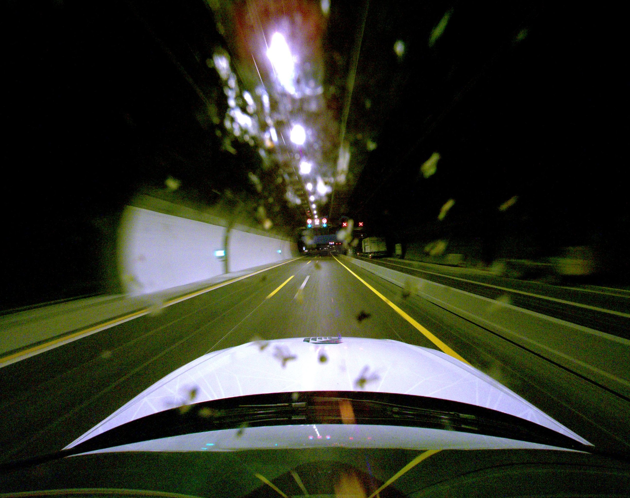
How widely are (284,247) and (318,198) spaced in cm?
1225

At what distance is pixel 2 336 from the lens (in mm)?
4263

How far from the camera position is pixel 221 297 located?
7838 mm

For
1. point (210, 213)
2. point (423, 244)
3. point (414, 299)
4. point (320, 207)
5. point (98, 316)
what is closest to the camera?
point (98, 316)

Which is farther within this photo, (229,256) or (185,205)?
(229,256)

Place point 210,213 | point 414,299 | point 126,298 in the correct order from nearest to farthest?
point 414,299
point 126,298
point 210,213

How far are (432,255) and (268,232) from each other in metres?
16.9

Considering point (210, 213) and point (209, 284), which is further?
point (210, 213)

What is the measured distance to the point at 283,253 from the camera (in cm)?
3718

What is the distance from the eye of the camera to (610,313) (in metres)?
5.06

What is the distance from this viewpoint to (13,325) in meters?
4.75

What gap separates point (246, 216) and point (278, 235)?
13.8 m

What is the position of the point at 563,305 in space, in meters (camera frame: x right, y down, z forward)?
(6.04, 1.42, 5.84)

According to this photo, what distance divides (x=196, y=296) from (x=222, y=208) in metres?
6.87

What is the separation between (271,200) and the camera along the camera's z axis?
19.8m

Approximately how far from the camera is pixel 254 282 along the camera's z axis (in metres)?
11.3

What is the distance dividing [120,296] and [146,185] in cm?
364

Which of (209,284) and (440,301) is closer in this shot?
(440,301)

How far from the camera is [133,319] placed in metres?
5.36

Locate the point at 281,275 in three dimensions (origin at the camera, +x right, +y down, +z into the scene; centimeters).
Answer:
(-231, 164, 1424)

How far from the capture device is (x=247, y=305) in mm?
6544

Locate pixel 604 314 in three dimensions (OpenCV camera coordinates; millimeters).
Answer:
(6120, 1405, 5057)

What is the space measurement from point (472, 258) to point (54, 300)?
2049 centimetres
